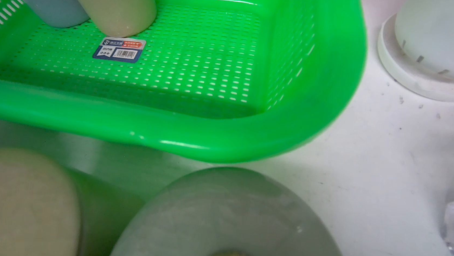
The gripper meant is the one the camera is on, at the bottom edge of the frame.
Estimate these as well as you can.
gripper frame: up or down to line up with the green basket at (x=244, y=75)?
Up
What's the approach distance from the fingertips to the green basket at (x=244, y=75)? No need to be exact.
14 centimeters
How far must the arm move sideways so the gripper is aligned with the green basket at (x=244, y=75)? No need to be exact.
Right by 2 centimeters
